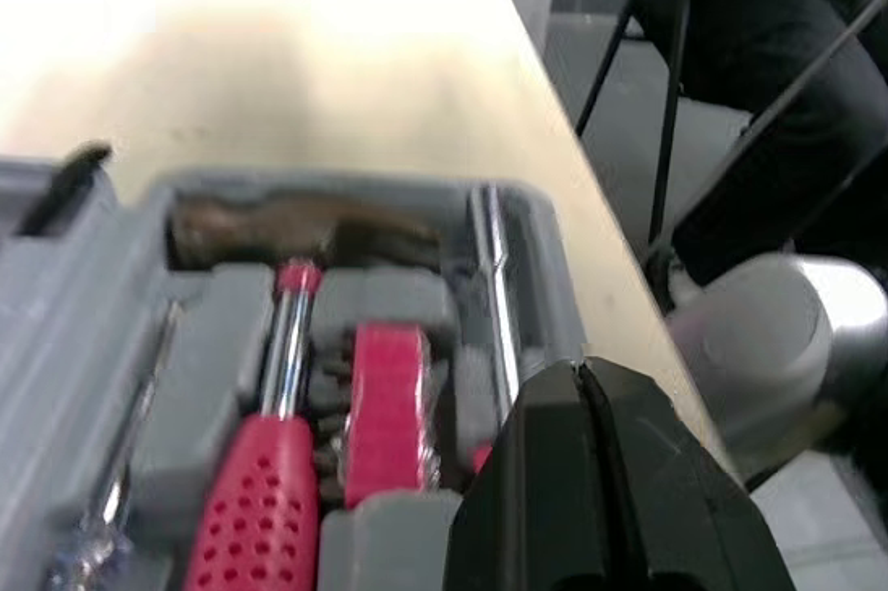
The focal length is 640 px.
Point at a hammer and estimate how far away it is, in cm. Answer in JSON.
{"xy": [329, 229], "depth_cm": 17.5}
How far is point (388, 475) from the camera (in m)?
0.125
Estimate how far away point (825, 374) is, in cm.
27.5
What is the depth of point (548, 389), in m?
0.082
